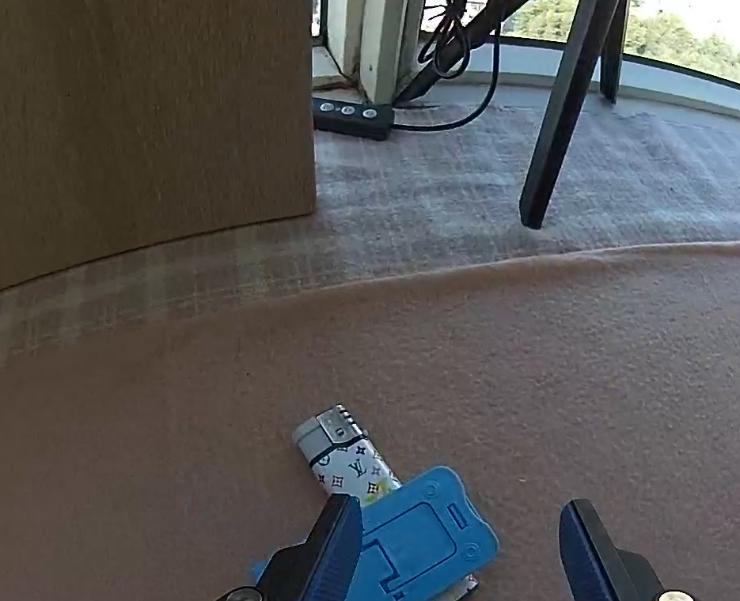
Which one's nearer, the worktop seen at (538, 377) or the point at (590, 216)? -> the worktop seen at (538, 377)
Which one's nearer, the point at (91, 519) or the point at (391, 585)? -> the point at (391, 585)
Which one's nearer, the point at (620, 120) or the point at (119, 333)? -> the point at (119, 333)
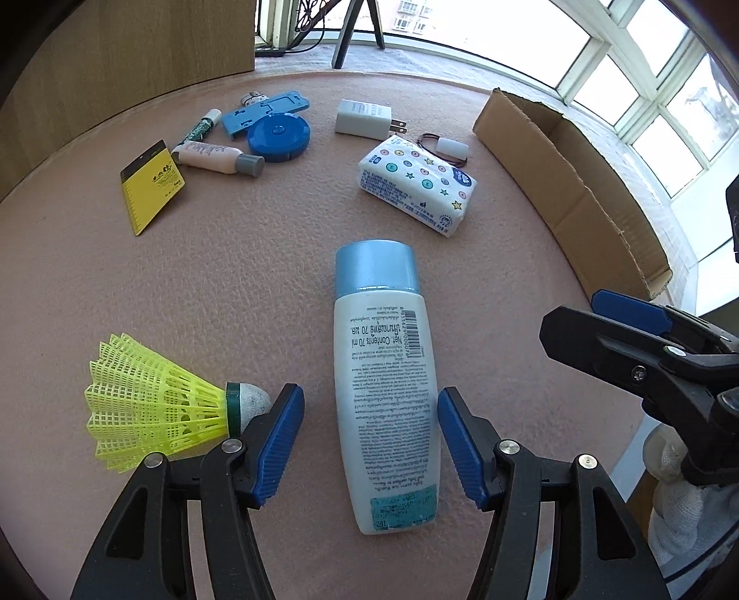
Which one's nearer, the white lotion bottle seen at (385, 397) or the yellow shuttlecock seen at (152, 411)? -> the yellow shuttlecock
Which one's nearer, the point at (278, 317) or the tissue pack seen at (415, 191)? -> the point at (278, 317)
